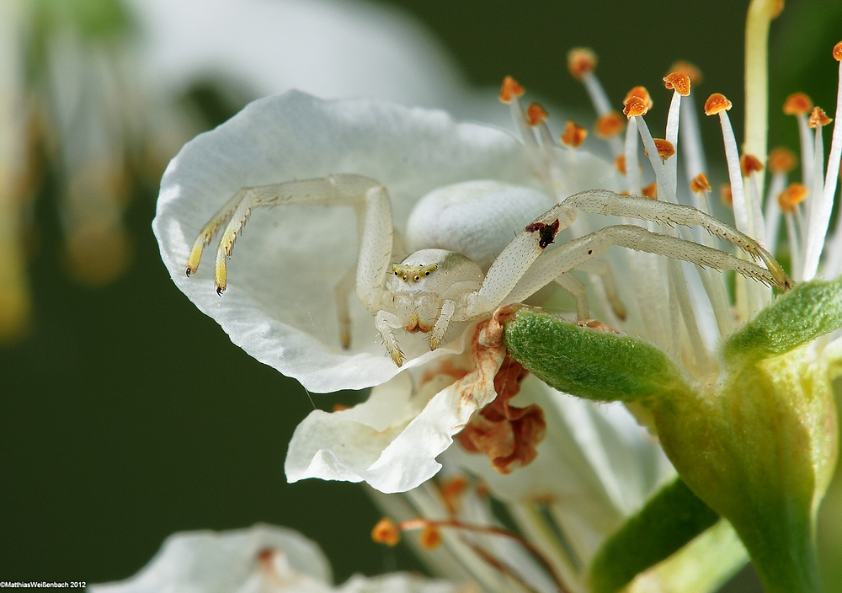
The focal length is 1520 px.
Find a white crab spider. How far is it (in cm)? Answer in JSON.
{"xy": [448, 254], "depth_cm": 3.8}
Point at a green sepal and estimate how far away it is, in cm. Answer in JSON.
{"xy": [589, 360], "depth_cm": 3.3}
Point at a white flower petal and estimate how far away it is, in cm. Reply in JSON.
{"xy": [314, 237], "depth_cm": 4.0}
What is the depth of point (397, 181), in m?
0.04
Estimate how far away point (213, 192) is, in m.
0.04
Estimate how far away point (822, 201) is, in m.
0.04
